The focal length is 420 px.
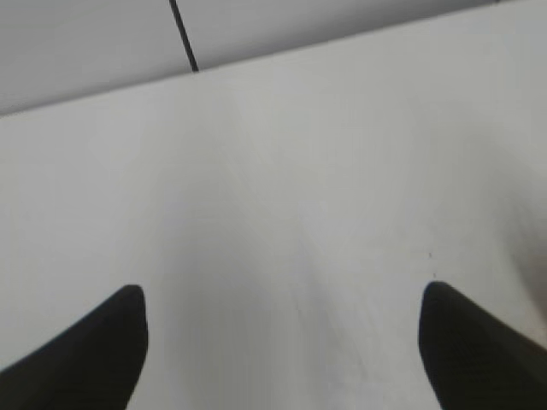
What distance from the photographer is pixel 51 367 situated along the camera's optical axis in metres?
0.08

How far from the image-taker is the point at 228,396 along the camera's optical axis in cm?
31.4

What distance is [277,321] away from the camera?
0.33 m

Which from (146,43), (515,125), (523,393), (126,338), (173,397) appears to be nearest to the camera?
(523,393)

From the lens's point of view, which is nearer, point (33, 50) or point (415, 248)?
point (415, 248)

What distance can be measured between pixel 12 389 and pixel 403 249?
0.32 m

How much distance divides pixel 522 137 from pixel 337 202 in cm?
17.9

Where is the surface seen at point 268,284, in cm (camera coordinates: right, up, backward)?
(-0.4, -7.7, -34.9)

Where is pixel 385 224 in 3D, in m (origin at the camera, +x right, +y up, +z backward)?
(0.096, -0.028, -0.361)

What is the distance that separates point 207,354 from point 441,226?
0.713 feet

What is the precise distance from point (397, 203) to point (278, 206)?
105mm

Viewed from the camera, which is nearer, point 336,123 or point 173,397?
point 173,397

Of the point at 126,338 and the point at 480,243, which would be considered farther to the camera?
the point at 480,243

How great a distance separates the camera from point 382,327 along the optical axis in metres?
0.32

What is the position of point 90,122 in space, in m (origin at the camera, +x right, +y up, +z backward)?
(-0.199, 0.074, -0.459)

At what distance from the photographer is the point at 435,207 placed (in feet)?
1.19

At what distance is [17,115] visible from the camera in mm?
477

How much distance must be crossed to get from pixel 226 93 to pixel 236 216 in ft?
0.49

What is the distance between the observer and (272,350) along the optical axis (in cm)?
32.5

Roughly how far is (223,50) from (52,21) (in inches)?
7.12

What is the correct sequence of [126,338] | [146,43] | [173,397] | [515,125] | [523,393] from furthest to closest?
[146,43], [515,125], [173,397], [126,338], [523,393]

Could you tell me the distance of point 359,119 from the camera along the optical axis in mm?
417

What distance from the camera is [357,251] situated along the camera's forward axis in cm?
35.3
